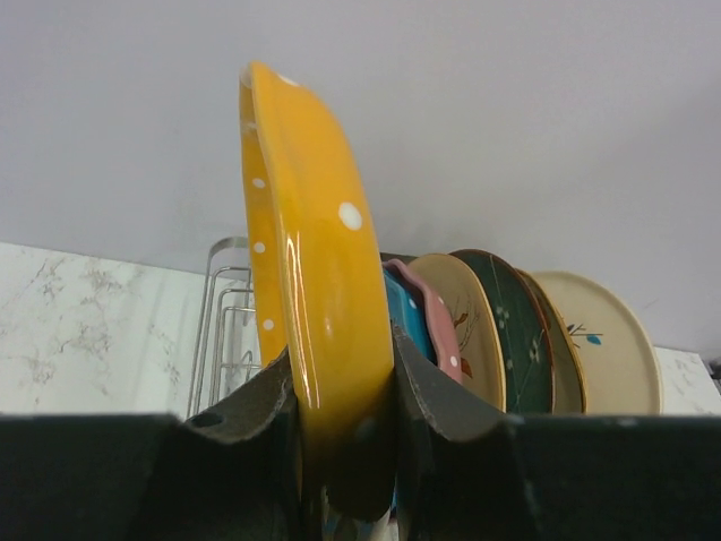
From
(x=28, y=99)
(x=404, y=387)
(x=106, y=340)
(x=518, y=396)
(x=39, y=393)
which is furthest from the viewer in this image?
(x=106, y=340)

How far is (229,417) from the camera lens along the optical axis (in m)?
0.074

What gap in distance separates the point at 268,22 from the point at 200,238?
0.228 meters

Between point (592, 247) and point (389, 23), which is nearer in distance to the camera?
point (389, 23)

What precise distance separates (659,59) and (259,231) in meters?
0.305

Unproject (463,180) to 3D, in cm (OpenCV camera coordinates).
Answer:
(9.0, -7.9, 38.9)

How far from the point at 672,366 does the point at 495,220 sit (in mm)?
390

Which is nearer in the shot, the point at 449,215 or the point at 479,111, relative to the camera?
the point at 479,111

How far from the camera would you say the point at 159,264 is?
474 mm

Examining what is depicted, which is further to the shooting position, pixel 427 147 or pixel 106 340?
pixel 106 340

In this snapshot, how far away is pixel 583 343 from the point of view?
1.117 feet

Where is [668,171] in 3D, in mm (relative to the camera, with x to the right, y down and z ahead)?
(268, -86, 382)

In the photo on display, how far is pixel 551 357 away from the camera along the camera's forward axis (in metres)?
0.268

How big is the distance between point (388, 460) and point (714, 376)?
74.8cm

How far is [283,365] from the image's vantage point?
0.105 m

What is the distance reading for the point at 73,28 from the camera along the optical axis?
287 millimetres

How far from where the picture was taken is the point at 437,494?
0.189 feet

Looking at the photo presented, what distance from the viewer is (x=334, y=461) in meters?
0.100

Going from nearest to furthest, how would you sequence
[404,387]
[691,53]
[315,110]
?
[404,387] → [315,110] → [691,53]

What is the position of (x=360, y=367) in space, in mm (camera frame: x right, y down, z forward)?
(0, 22, 102)

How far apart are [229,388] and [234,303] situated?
93mm

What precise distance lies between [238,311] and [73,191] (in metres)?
0.187

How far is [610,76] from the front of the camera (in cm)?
31.5
